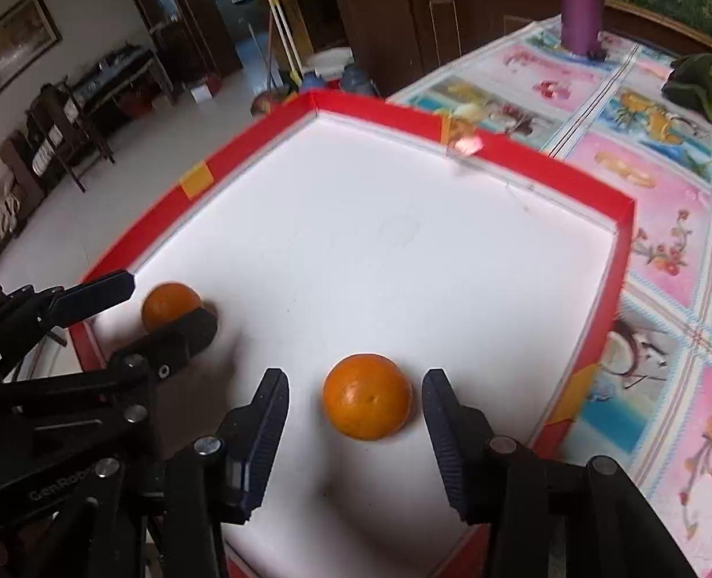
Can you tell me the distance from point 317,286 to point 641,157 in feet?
0.86

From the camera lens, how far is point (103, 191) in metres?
2.08

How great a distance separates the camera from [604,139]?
21.5 centimetres

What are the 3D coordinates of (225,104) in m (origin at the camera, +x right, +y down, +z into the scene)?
(-1.009, -1.425, 2.348)

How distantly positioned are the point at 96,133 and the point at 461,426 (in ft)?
11.32

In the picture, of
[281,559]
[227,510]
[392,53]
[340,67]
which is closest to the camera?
[227,510]

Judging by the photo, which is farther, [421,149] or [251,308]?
[421,149]

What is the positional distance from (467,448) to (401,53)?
1.55 metres

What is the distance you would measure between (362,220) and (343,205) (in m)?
0.02

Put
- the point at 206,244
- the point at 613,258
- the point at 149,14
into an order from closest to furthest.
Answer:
the point at 613,258 → the point at 206,244 → the point at 149,14

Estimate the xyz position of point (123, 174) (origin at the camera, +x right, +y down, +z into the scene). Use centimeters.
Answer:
(-173.8, -85.0, 214.2)

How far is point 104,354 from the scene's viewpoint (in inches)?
7.04

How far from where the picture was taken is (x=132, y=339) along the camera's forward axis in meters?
0.18

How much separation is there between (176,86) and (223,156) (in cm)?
382.7

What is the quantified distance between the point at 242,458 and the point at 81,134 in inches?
133.98

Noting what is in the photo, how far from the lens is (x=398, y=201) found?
0.666 feet

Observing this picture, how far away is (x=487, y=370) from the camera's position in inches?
5.47

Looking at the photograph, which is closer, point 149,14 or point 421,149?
point 421,149

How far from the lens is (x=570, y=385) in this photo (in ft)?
0.38

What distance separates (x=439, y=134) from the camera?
213mm

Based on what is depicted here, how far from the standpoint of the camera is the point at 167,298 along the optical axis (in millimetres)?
152

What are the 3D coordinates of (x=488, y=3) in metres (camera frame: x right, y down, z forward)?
(0.483, -1.035, 0.914)

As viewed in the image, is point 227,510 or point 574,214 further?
point 574,214
